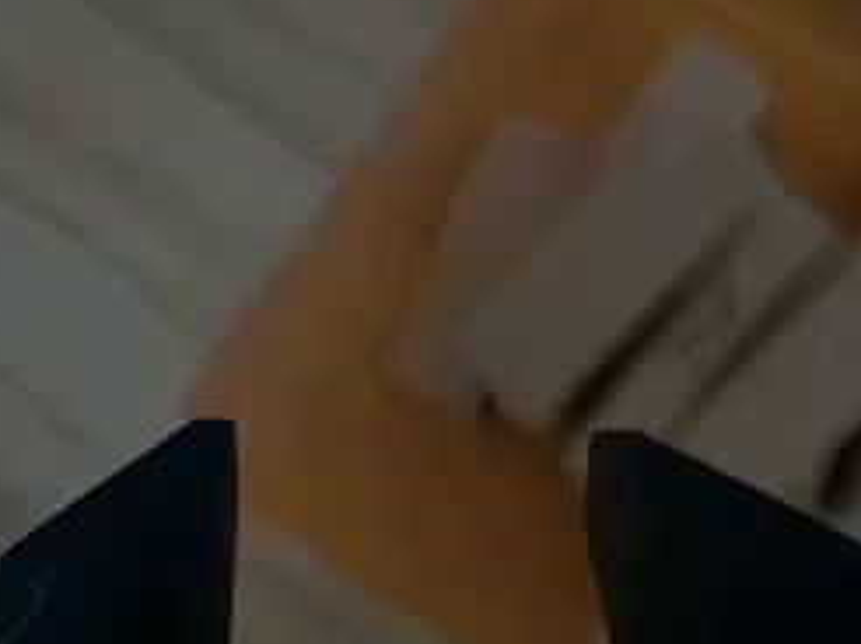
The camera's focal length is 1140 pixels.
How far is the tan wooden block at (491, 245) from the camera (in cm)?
28.3
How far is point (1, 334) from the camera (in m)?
0.30
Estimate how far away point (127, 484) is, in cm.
9.0
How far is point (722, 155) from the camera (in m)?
0.24
